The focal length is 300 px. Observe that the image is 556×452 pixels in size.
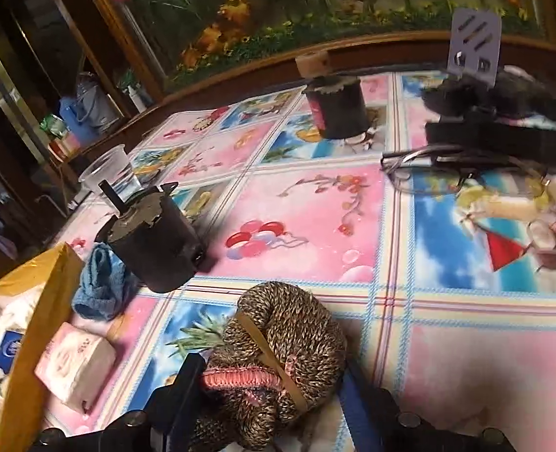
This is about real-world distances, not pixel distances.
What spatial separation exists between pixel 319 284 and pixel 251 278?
1.84 inches

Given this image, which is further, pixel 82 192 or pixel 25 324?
pixel 82 192

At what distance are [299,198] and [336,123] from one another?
0.11 meters

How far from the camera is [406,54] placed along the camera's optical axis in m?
0.92

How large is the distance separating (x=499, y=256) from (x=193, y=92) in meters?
1.43

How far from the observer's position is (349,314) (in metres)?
0.15

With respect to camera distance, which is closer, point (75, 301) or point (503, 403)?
point (503, 403)

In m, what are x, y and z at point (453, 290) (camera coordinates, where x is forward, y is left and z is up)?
(0.137, -0.092, -0.030)

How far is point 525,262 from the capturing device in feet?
0.43

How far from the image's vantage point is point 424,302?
139 millimetres

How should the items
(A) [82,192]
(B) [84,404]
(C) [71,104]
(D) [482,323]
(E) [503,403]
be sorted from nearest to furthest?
1. (E) [503,403]
2. (D) [482,323]
3. (B) [84,404]
4. (C) [71,104]
5. (A) [82,192]

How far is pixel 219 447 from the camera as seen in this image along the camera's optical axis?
0.299ft

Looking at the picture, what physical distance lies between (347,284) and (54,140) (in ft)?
7.51

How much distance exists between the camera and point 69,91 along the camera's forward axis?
1.69m

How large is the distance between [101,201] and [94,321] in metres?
0.27

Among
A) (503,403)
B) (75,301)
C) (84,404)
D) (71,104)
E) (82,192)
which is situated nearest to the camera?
(503,403)

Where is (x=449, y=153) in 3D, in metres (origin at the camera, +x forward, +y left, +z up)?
(0.194, -0.126, 0.059)

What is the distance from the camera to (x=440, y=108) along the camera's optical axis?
0.914ft

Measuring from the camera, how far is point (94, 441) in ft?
0.18

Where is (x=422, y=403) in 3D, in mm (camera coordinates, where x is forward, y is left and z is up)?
(101, -63, -72)

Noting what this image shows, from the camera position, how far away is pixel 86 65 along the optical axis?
1521 millimetres

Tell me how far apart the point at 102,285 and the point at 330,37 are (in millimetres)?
1216

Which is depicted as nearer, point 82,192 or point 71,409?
point 71,409
